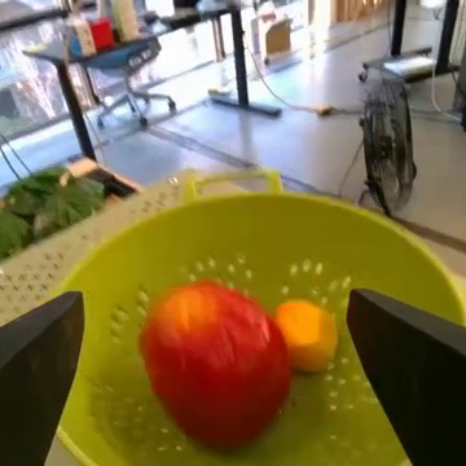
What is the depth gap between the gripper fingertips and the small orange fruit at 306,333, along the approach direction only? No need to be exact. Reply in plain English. Roughly 6 centimeters.
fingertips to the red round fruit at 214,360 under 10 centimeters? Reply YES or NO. YES.
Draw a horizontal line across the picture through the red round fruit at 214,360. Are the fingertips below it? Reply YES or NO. NO.
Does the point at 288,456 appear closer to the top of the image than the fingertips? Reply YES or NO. NO.
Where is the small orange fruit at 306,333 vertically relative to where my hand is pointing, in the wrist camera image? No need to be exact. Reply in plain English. Roughly 5 centimeters down.
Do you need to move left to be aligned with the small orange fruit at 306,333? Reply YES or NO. NO.
